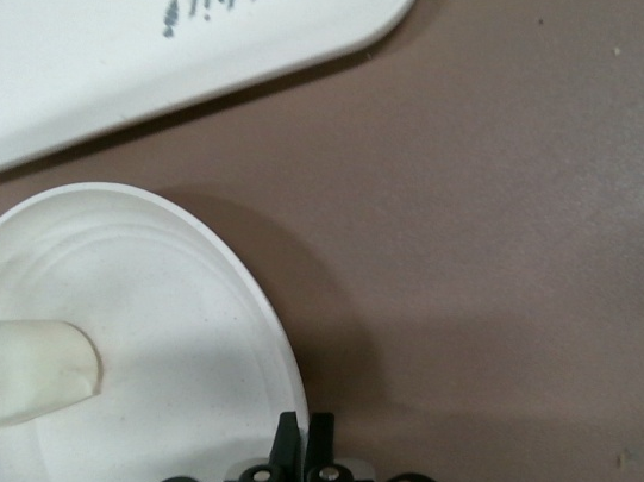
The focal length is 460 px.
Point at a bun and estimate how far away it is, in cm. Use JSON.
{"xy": [25, 377], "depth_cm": 16.9}
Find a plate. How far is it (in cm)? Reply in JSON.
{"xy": [133, 342], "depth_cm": 19.0}
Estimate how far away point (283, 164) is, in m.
0.18
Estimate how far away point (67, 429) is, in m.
0.20
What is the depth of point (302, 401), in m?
0.15
